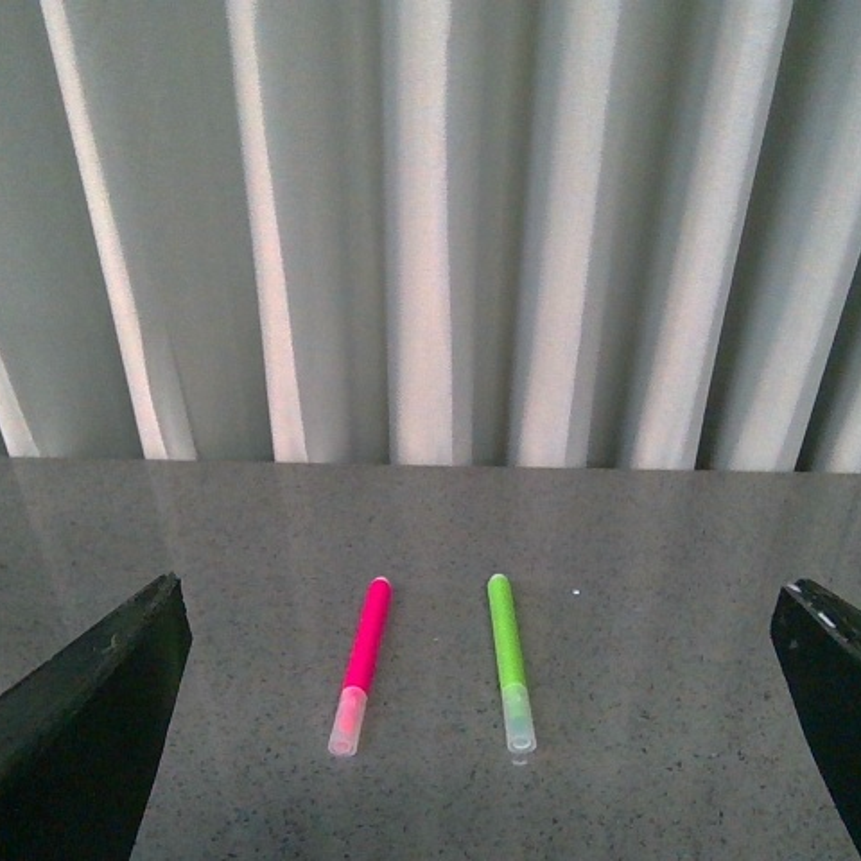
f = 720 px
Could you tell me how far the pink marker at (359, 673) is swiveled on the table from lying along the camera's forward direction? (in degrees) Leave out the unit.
5
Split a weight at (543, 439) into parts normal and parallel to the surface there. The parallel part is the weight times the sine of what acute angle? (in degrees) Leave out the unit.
86
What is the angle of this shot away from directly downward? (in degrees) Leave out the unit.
63
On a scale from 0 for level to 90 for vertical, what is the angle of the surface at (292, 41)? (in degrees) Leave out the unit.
87
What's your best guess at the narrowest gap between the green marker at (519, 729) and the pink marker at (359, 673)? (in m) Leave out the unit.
0.07
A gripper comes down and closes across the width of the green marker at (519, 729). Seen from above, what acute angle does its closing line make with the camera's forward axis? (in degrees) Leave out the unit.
89
